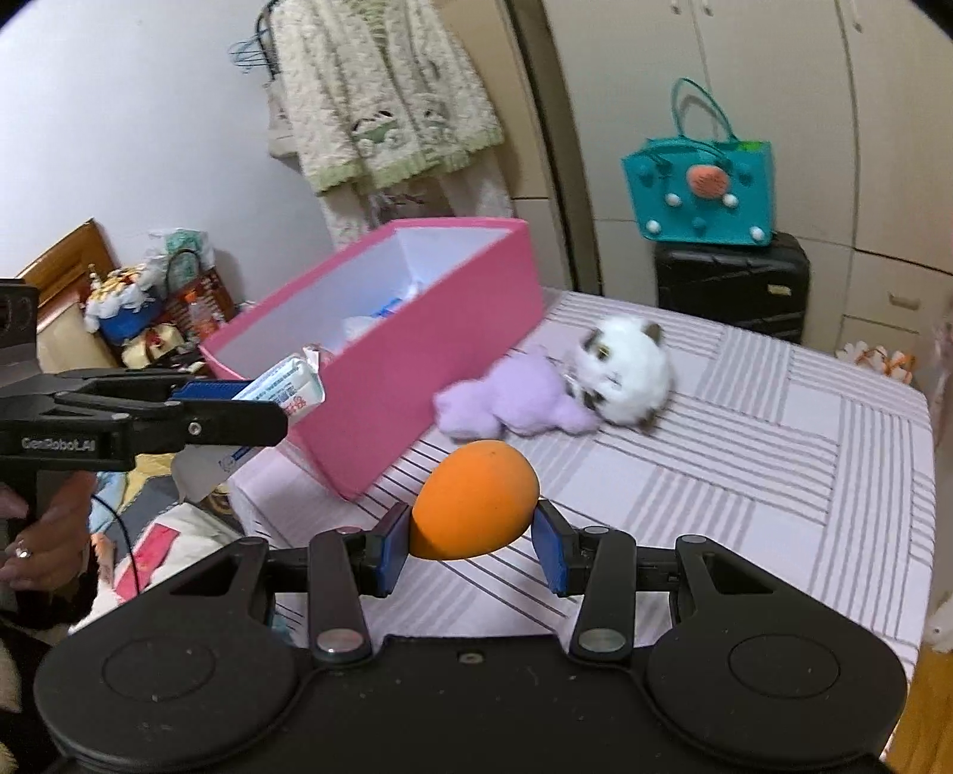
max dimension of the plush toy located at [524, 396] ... 10.3 cm
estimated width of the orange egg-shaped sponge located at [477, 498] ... 4.0 cm
